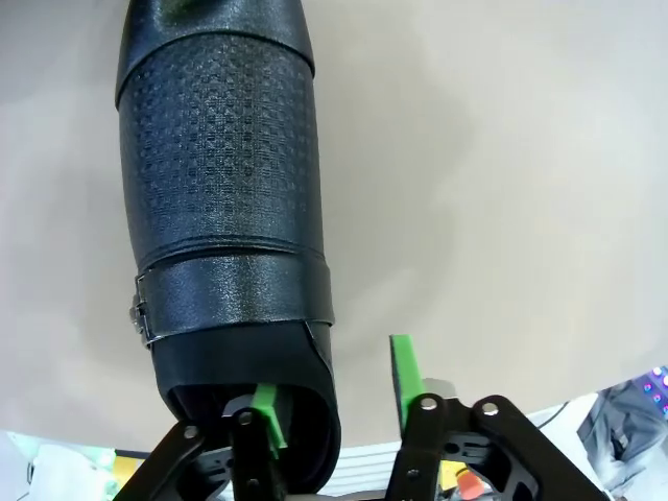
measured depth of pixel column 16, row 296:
19 centimeters
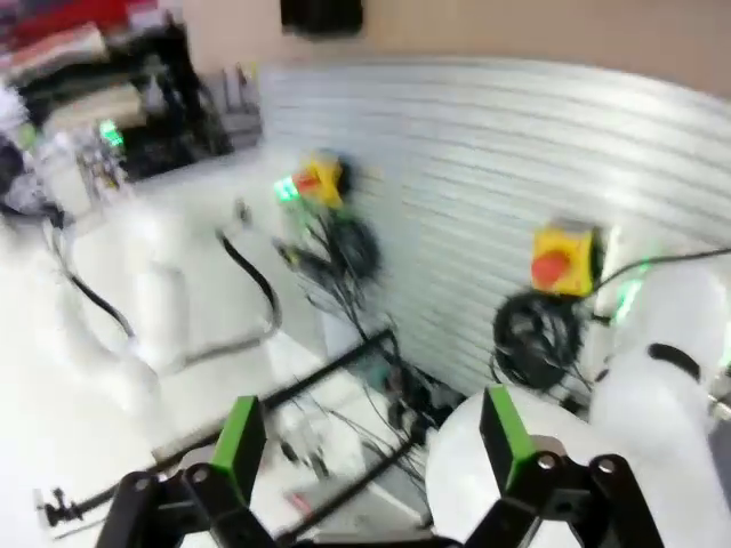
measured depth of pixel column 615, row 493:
9 centimeters
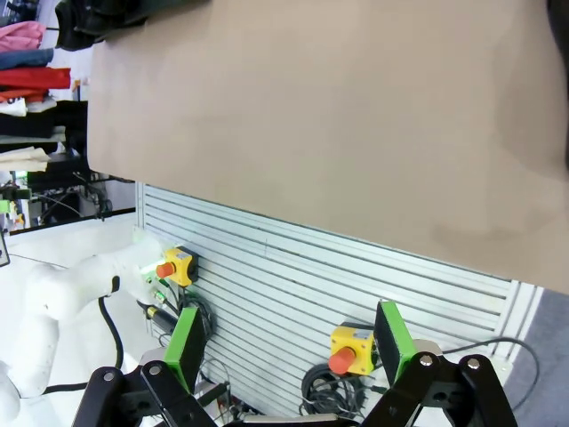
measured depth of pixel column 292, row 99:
42 centimeters
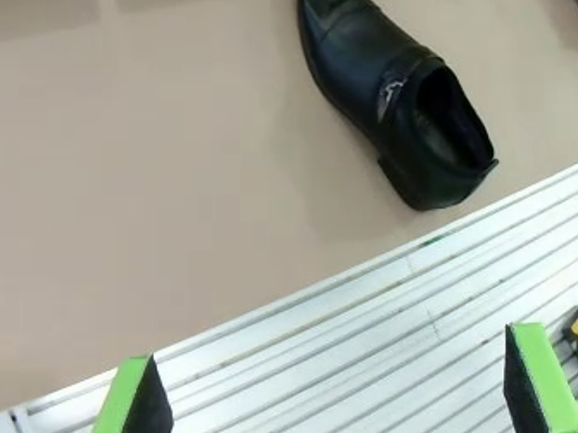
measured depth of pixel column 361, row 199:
59 centimeters
